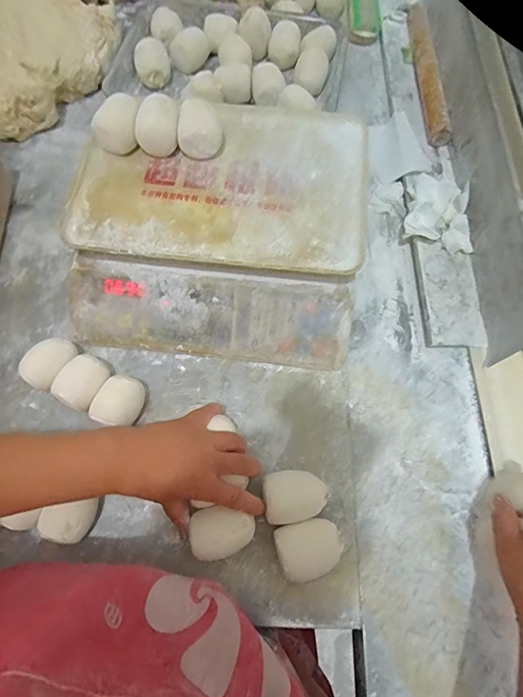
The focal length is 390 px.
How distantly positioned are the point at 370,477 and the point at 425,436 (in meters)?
0.085

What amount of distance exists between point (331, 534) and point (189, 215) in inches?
14.85

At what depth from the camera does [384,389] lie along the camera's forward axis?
1.593 feet

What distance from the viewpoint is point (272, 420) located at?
1.521 ft

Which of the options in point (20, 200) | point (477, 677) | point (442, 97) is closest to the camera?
point (477, 677)

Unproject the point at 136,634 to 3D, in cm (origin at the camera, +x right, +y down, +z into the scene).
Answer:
(-9.4, 21.6, 28.1)

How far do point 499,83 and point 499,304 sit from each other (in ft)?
0.943

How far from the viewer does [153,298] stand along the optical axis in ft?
1.501

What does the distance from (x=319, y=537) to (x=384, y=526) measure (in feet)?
0.283

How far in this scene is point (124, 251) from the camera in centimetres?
42.4

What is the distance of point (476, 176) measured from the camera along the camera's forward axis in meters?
0.561

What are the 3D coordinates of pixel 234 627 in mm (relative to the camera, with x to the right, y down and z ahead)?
(-23, 237, 318)

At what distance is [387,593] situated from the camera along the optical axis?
0.397 metres

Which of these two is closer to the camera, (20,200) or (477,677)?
(477,677)

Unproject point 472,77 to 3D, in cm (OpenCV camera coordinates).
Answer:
(29.3, -37.5, 57.7)

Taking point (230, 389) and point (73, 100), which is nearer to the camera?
point (230, 389)

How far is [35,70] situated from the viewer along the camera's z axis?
0.583 m

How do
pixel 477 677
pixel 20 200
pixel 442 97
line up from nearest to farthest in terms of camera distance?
1. pixel 477 677
2. pixel 20 200
3. pixel 442 97

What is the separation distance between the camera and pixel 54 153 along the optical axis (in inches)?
23.80

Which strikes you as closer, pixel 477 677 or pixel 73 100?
pixel 477 677

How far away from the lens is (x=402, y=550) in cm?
41.6

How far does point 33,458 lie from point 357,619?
0.350 m

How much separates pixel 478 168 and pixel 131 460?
1.891ft
